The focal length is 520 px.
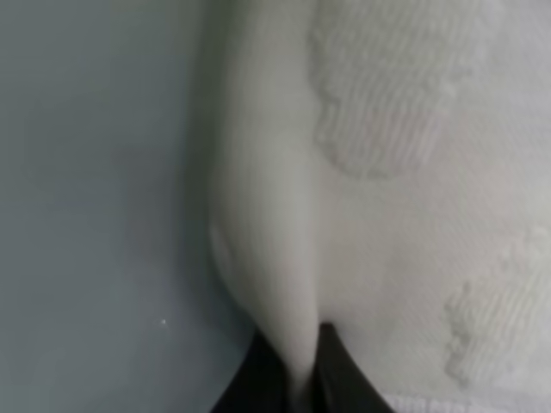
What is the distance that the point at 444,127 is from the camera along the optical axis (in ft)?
0.328

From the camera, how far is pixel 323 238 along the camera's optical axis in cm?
10.6

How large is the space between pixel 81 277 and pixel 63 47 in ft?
0.151

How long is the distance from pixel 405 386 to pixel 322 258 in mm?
37

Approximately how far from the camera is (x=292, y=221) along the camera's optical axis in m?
0.102

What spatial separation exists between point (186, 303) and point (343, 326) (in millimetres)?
34

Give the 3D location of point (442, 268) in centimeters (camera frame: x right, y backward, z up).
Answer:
(3.4, -11.0, -1.2)

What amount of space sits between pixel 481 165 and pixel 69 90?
79 millimetres

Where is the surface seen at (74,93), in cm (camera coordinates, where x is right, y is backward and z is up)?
(-3.7, -9.6, 2.1)

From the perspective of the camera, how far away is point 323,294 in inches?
4.31

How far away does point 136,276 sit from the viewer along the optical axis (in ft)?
0.363

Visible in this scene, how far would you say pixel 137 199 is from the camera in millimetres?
104

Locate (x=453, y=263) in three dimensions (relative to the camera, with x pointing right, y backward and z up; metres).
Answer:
(0.037, -0.110, -0.012)

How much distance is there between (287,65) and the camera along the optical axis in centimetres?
9.5

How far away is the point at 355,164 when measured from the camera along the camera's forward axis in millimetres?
101

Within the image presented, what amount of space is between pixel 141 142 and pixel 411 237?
0.186 feet

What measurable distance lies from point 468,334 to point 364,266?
0.028 metres

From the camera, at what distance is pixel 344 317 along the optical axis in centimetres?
11.1
